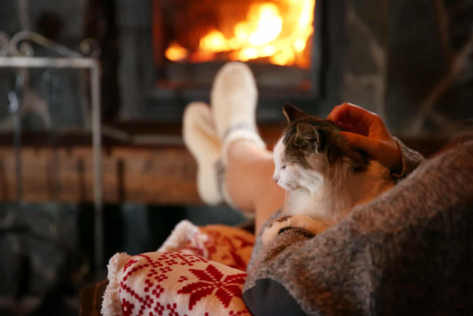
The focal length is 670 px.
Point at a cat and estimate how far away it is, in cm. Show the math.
Pixel: (321, 174)
Endpoints: (297, 108), (335, 221)
Span in the image = sqrt((335 - 297)^2 + (221 - 108)^2) = 119 px
Actual span: about 18.0 cm
Depth = focal length * actual span / span in the image = 670 * 18.0 / 119 = 101.3 cm
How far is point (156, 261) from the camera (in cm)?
96.2
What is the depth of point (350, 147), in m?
0.999
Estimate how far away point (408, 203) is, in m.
0.838
